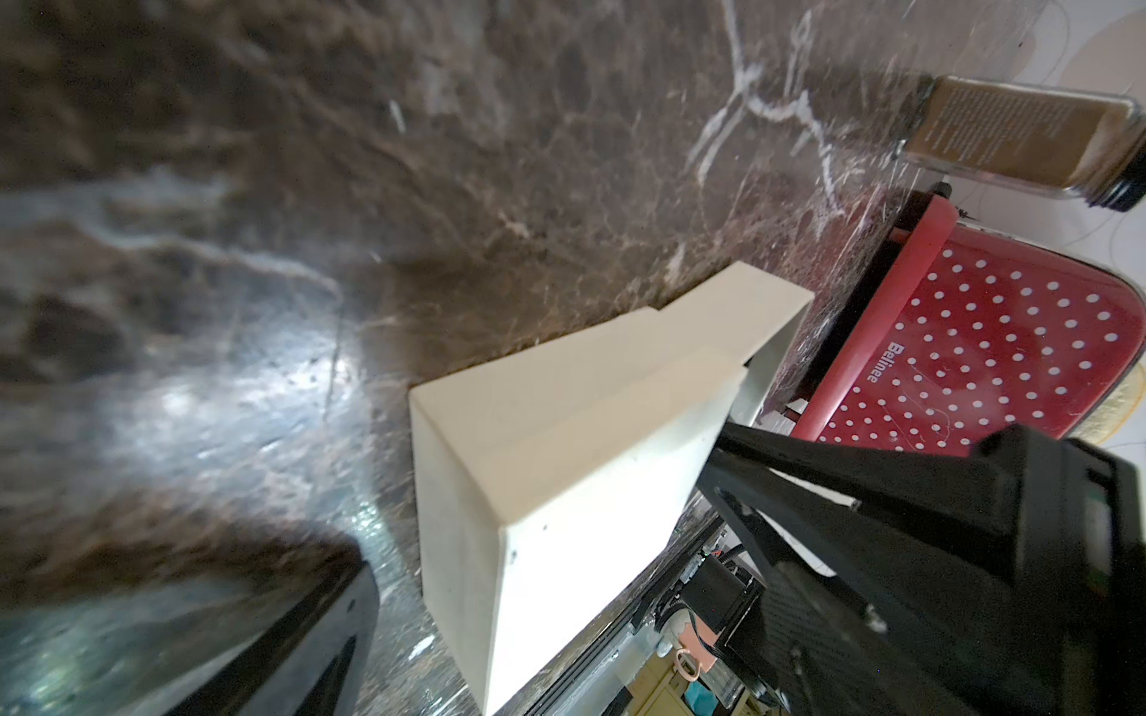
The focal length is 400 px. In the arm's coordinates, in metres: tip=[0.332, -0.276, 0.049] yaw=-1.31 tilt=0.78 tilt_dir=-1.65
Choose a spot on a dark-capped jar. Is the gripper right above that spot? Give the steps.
Dark-capped jar: pixel (1022, 137)
Going straight down, the gripper lands at: (568, 584)
Offset right in the picture ~ 0.309 m
Offset up in the picture ~ 0.046 m
Picture right, in the arm's axes = (cos(yaw), sin(yaw)) = (cos(-1.31), sin(-1.31)) = (0.258, -0.966)
Picture up, in the arm's axes = (-sin(yaw), cos(yaw)) = (0.966, 0.258)
Move = offset right * picture right + offset up * picture up = 0.309 * (0.258, -0.966) + 0.046 * (0.966, 0.258) = (0.124, -0.287) m
New position = tip + move = (0.332, -0.276) + (0.124, -0.287) = (0.456, -0.563) m
Distance to move = sqrt(0.124**2 + (-0.287)**2) = 0.313 m
Lined up (within 0.02 m)? 0.313 >= 0.02, so no
